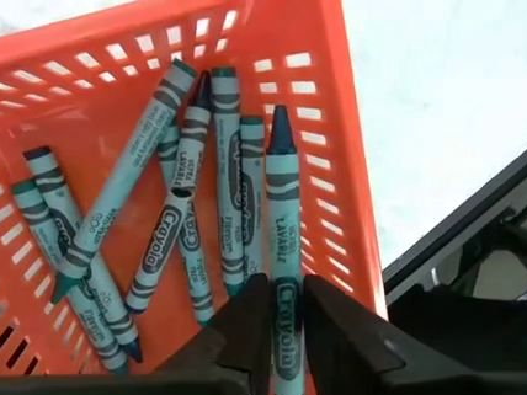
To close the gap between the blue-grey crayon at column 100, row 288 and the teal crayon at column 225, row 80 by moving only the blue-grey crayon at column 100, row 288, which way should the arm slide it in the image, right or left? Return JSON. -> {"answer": "right"}
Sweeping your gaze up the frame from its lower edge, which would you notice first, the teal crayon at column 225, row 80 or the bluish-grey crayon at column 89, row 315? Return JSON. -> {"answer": "the bluish-grey crayon"}
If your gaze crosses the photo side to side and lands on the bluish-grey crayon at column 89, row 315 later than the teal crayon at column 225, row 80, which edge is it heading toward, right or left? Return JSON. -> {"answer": "left"}
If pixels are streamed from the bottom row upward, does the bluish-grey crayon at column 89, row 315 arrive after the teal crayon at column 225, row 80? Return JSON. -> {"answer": "no"}
